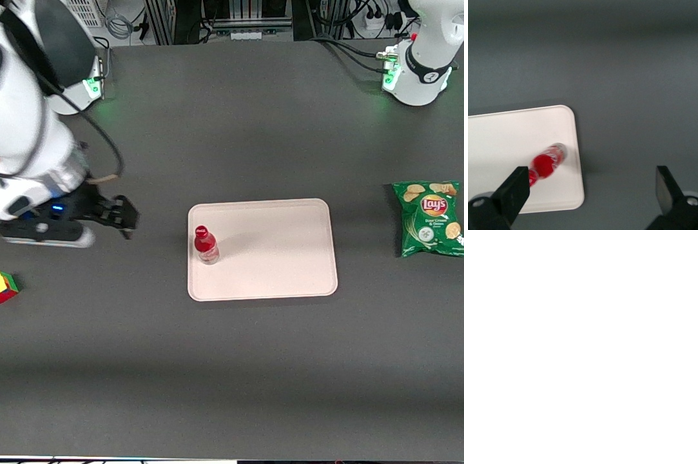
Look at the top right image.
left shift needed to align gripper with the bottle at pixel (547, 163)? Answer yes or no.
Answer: Yes.
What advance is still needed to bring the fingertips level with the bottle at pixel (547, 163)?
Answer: 10 inches.
